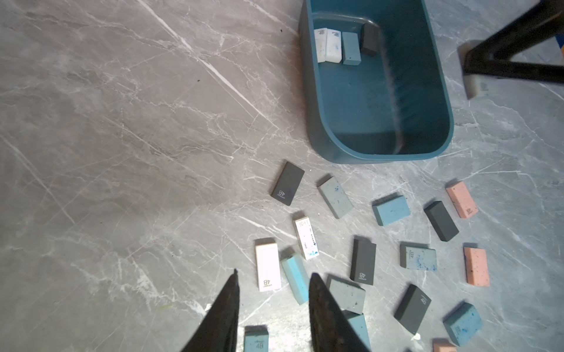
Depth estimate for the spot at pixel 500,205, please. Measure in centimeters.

29.8

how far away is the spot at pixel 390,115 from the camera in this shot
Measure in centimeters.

28.8

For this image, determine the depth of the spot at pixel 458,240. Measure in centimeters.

27.4

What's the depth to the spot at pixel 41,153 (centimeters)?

20.5

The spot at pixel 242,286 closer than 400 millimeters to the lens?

yes

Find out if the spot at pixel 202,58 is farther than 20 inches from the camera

no

